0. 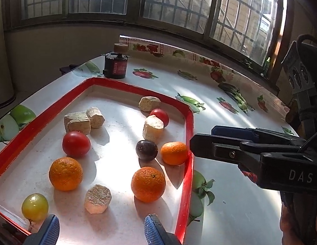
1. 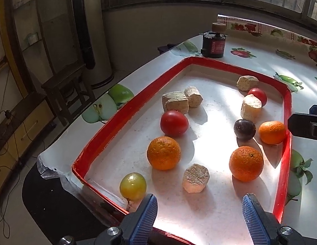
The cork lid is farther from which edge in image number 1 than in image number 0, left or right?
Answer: Left
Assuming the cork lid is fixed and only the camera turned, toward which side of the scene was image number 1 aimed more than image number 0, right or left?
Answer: Left
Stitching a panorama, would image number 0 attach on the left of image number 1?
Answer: No
